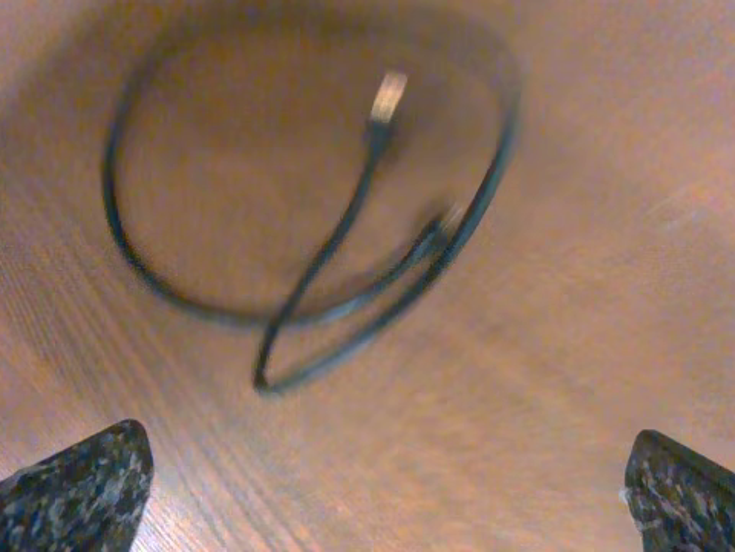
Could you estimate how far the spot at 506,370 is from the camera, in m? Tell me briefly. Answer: The distance between the lens and the spot at 506,370 is 0.247m.
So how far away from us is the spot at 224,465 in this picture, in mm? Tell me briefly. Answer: The z-distance from the camera to the spot at 224,465 is 259mm.
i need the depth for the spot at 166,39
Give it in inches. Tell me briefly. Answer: Measured from the camera, the spot at 166,39 is 14.0in away.
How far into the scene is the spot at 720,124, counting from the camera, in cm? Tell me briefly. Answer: Seen from the camera, the spot at 720,124 lies at a depth of 26.2cm.
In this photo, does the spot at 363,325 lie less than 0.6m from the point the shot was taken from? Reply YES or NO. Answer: YES
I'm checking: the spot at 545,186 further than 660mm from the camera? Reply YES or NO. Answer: NO
